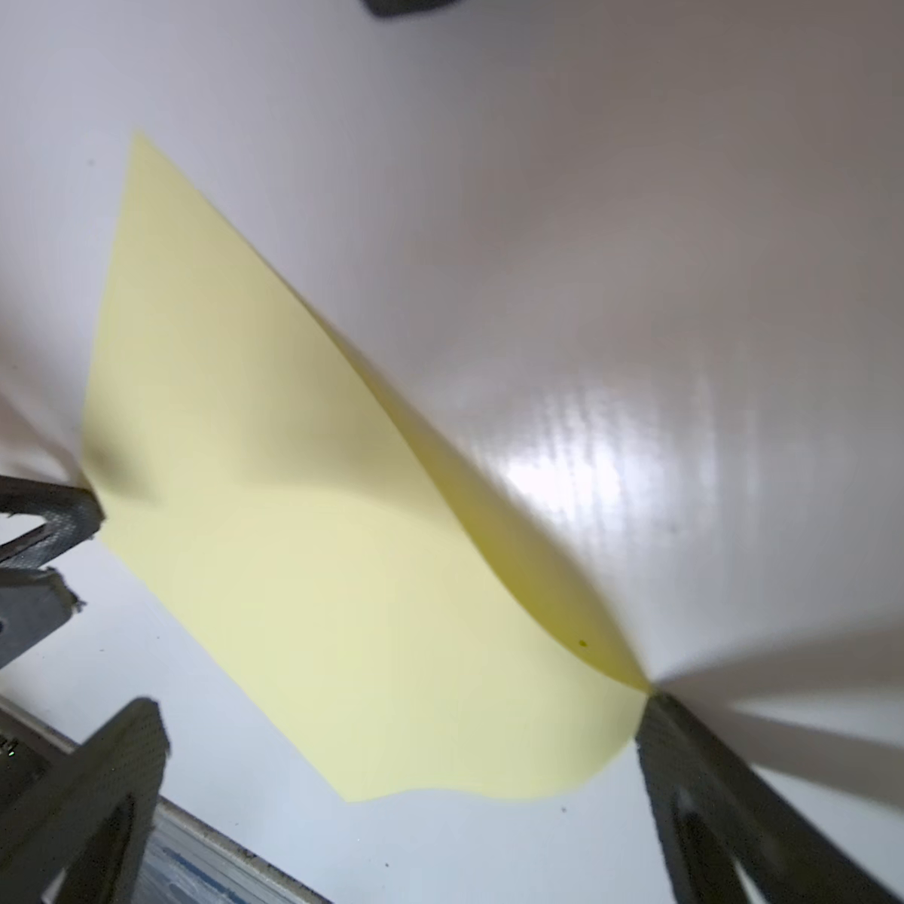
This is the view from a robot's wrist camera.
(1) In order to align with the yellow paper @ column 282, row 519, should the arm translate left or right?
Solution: It's left for the yellow paper @ column 282, row 519.
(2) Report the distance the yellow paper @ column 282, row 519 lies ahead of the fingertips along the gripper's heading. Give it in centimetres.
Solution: Roughly 3.7 centimetres.
